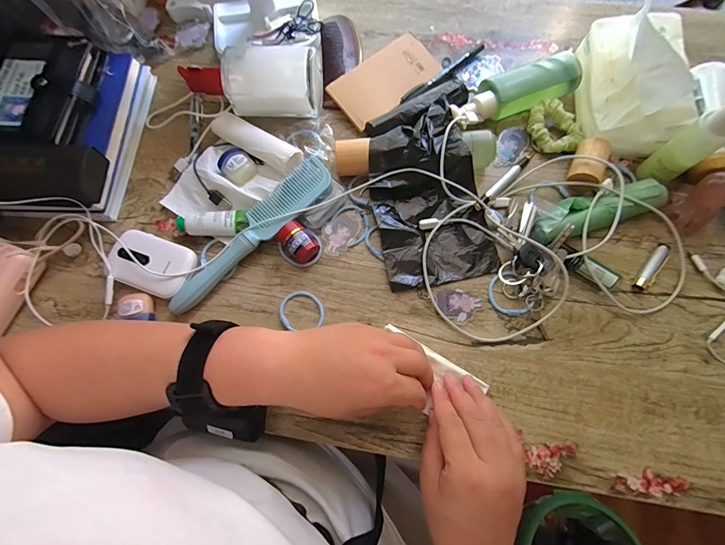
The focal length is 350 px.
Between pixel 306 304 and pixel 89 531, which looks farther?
pixel 306 304

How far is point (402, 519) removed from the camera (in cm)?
42.1

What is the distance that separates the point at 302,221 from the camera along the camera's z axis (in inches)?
15.51

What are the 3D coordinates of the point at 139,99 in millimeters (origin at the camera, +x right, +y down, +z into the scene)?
(-283, -219, 446)

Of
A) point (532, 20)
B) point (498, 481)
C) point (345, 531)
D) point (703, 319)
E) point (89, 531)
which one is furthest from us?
point (532, 20)

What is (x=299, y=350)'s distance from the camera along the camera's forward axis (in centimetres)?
27.4

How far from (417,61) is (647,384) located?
444 millimetres

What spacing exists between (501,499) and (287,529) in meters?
0.160

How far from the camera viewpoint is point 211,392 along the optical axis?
271 millimetres

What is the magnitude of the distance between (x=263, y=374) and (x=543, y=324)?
280 mm

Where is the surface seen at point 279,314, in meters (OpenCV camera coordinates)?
(-0.088, 0.045, 0.373)

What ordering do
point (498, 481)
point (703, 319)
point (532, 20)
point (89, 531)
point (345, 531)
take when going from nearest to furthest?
point (89, 531) → point (498, 481) → point (345, 531) → point (703, 319) → point (532, 20)

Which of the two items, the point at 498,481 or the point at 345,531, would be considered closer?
the point at 498,481

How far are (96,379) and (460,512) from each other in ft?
0.961

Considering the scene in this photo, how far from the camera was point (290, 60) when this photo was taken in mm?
387

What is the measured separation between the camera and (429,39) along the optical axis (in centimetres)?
47.4

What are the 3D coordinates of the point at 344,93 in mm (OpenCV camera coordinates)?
(-22, -216, 427)

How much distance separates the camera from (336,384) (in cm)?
27.0

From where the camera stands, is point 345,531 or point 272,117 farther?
point 272,117

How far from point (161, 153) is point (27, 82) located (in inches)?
5.78

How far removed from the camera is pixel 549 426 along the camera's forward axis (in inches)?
13.21

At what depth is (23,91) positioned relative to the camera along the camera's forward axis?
0.394 m

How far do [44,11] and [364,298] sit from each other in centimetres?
49.8
